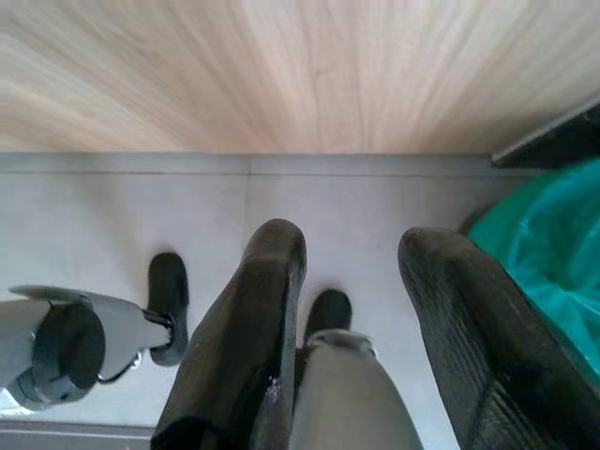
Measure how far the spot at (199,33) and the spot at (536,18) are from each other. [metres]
0.212m
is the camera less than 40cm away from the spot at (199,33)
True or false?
true
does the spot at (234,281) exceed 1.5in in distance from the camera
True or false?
true
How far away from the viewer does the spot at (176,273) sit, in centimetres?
65.0cm
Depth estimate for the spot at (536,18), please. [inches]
9.0in
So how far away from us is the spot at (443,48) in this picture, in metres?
0.265m
